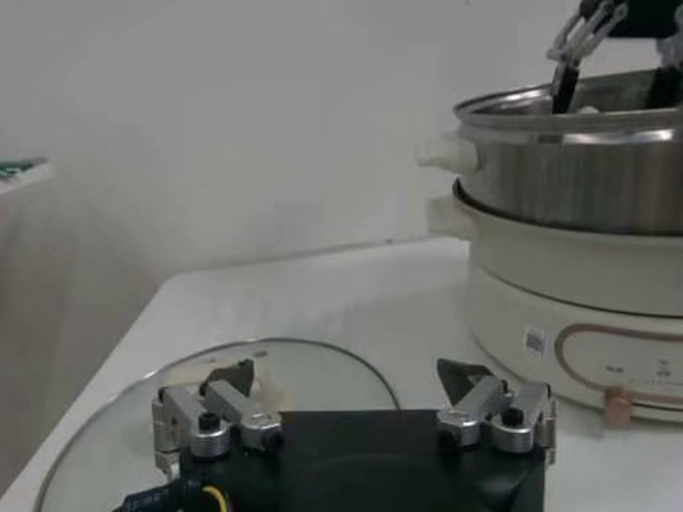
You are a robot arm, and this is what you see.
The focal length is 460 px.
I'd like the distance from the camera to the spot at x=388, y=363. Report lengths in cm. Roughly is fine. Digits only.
44
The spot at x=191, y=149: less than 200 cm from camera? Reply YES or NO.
YES
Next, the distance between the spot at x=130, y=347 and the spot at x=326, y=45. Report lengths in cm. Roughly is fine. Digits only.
47
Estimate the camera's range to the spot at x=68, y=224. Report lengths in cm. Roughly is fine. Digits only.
71
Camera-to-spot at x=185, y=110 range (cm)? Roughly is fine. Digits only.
65
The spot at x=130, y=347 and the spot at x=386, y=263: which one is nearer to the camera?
spot at x=130, y=347
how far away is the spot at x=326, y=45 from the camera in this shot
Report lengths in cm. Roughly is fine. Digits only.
63
